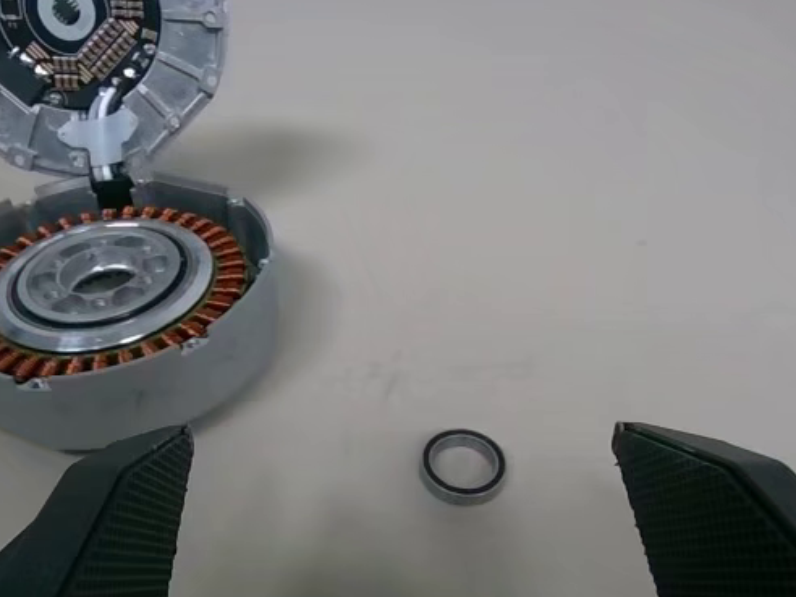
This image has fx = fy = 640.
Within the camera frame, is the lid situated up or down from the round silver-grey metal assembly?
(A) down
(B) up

(B) up

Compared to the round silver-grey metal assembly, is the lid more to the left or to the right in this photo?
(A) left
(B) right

(A) left

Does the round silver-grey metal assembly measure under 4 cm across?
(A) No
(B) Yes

(B) Yes

